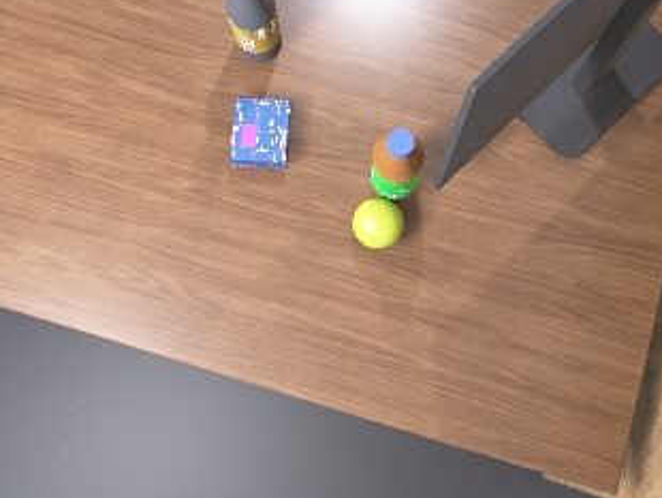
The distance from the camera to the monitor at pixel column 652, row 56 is 4.2 feet.
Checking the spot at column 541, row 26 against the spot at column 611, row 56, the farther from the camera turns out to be the spot at column 611, row 56.
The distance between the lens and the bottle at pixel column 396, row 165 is 3.7 feet.
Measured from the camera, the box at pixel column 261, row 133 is 4.1 feet away.
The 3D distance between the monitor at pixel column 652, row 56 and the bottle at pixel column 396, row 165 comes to 1.4 feet.
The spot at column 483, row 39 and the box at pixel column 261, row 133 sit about 1.1 feet from each other.
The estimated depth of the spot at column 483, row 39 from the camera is 4.3 feet.
